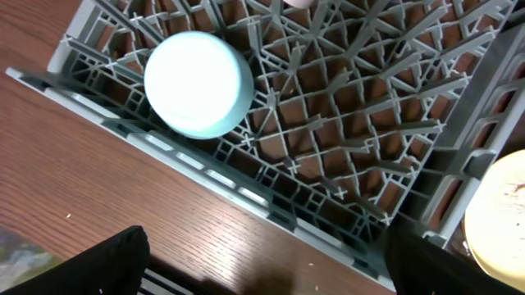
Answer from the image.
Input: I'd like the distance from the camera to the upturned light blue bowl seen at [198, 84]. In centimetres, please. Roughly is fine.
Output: 26 centimetres
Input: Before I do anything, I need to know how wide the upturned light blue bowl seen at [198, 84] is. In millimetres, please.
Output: 111 millimetres
